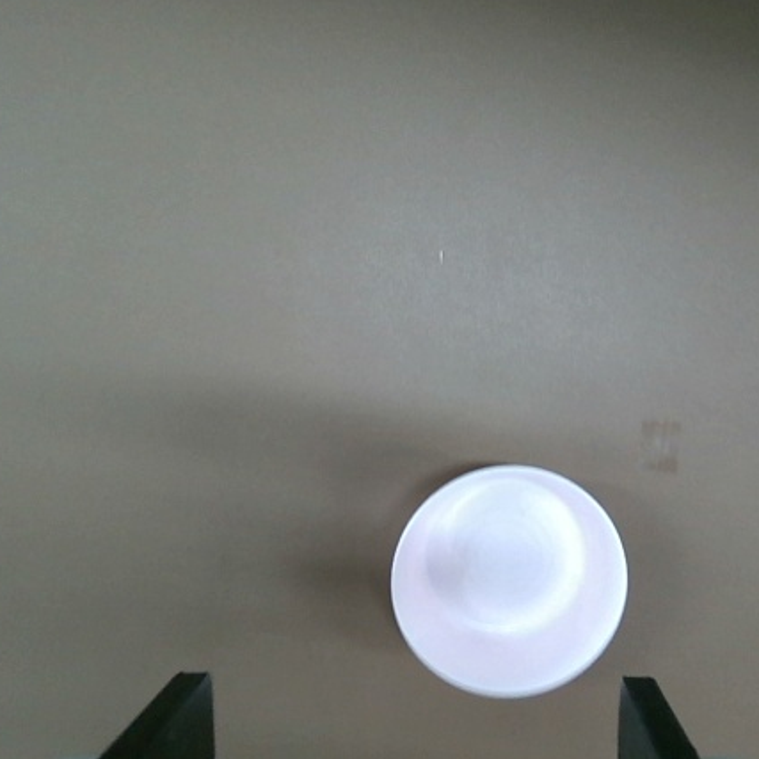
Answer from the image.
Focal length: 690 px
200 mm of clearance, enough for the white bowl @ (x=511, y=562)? yes
